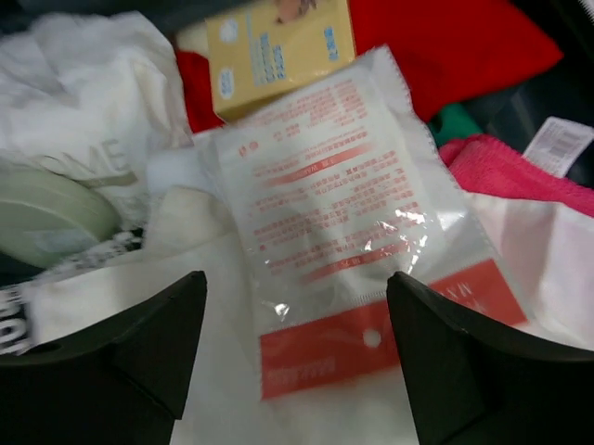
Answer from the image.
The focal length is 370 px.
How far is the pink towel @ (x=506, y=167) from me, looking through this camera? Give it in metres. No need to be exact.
0.19
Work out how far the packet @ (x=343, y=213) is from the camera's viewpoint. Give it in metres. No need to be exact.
0.17
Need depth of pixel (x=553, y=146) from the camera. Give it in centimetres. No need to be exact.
21
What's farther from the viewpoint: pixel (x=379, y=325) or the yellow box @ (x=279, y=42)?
yellow box @ (x=279, y=42)
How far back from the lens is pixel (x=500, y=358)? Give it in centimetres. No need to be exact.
7
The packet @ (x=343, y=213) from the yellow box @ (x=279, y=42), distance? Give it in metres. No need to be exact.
0.11
